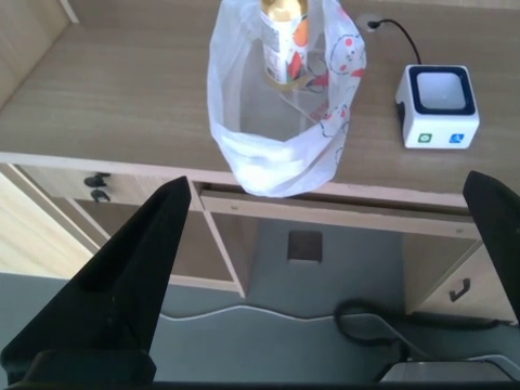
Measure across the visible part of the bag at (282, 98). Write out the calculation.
Real span ≈ 18.2 cm
Opposite edges: (208, 98), (352, 98)
Span in pixels = 352 - 208 = 144 px
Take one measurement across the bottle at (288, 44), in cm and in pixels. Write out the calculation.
Real span ≈ 6.4 cm
Opposite edges: (263, 44), (307, 44)
Span in pixels = 307 - 263 = 44 px
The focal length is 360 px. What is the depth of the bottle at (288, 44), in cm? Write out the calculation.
Distance from the camera = focal length * real span / span in pixels = 360 * 6.4 / 44 = 52.4 cm
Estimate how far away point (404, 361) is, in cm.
103.1
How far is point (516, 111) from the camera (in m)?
0.57
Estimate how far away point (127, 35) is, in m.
0.67
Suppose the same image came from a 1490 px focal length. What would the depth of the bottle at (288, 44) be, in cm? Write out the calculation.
Distance from the camera = focal length * real span / span in pixels = 1490 * 6.4 / 44 = 216.7 cm
